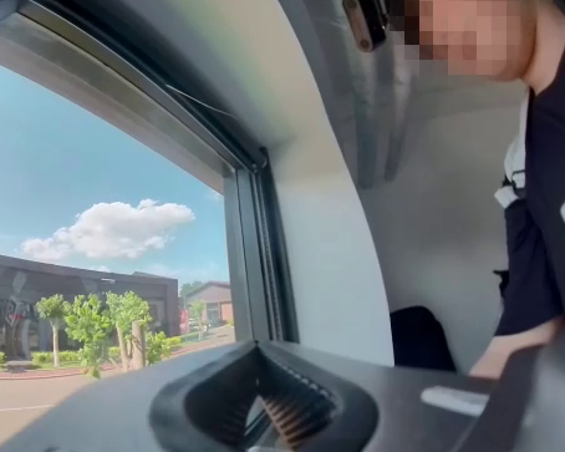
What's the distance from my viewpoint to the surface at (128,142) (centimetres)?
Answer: approx. 33.2 cm
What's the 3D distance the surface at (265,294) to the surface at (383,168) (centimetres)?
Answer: approx. 127.5 cm
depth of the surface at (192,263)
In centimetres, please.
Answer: approx. 43.3 cm
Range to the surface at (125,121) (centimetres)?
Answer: approx. 32.3 cm
